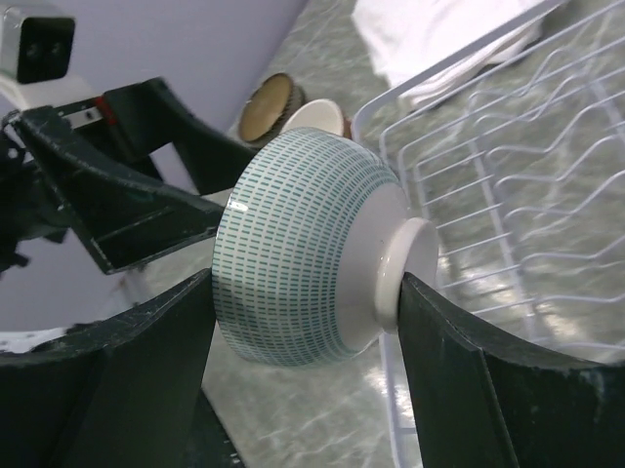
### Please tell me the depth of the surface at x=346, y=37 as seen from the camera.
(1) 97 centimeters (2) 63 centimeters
2

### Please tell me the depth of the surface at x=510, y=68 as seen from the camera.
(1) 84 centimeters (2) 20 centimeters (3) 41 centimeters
3

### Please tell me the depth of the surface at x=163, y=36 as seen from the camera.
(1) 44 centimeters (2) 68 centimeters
2

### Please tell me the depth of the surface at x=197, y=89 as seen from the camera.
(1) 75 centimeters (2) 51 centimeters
1

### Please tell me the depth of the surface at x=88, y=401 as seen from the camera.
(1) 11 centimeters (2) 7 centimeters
2

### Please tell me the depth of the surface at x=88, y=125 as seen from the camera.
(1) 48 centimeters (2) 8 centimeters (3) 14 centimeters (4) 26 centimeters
4

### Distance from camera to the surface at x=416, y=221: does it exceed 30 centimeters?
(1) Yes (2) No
2

